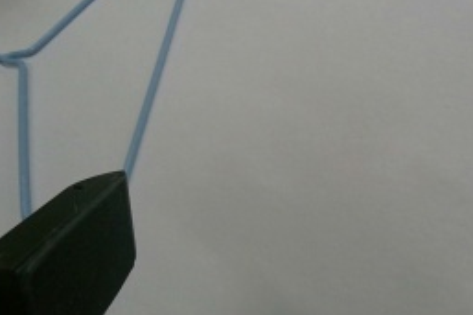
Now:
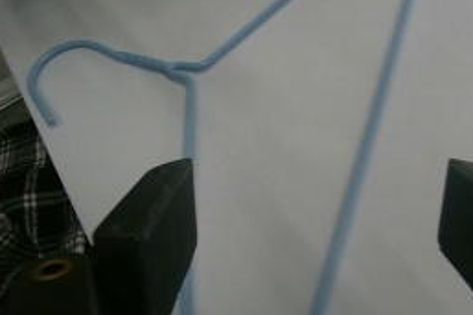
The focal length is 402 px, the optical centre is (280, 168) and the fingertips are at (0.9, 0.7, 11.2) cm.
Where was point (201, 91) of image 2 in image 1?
[32, 72]
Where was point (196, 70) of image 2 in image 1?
[27, 55]
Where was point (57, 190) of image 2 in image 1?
out of view
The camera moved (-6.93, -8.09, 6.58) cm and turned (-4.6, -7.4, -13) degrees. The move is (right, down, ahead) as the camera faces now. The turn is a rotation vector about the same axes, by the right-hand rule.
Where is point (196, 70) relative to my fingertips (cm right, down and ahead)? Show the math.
In image 1: (27, 55)
Lens distortion: small
With the camera's turn undone = (27, 55) rotated by (4.6, 7.4, 13) degrees = (121, -19)
Parallax in y = -19 - 70 = -89 px
Pixels from centre = -19 - 168 = -187 px
Depth = (focal length * move down - pixels from centre * move ahead) / parallax = (402 * (-8.09) - (-187) * 6.58) / (-89) = (-3252.18 - (-1230.46)) / (-89) = -2021.72 / (-89) = 22.7 cm
Right of the camera = (x - centre x) * depth / focal length = (196 - 280) * 22.7 / 402 = -4.7 cm
Down from the camera = (y - centre y) * depth / focal length = (70 - 168) * 22.7 / 402 = -5.5 cm
From the fingertips = (right, down, depth) - fingertips = (-4.7, -5.5, 22.7) - (0.9, 0.7, 11.2) = (-5.6, -6.2, 11.5) cm
Between the fingers? no
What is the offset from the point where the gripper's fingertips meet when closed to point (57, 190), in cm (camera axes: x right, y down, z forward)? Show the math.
In image 1: out of view, so can't triangulate
Depth ~ 26.8 cm
Right of the camera = (x - centre x) * depth / focal length = (57 - 280) * 26.8 / 402 = -14.9 cm
Down from the camera = (y - centre y) * depth / focal length = (190 - 168) * 26.8 / 402 = 1.5 cm
From the fingertips = (right, down, depth) - fingertips = (-14.9, 1.5, 26.8) - (0.9, 0.7, 11.2) = (-15.8, 0.8, 15.6) cm
Between the fingers? no
